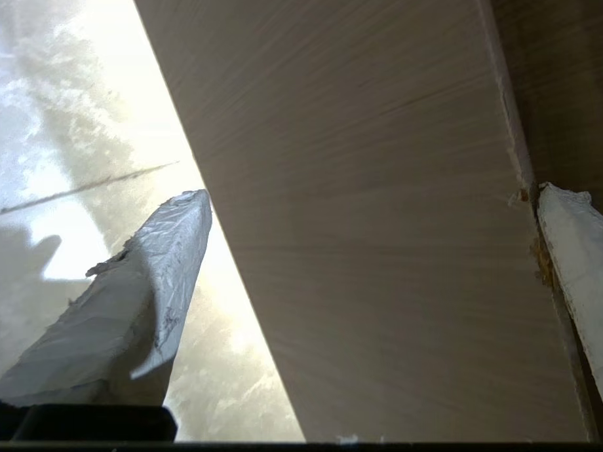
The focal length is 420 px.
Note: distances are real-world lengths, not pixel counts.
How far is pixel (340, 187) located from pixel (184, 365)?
425 millimeters.
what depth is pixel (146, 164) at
518 millimeters.
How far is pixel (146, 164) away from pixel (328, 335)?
368 millimeters.
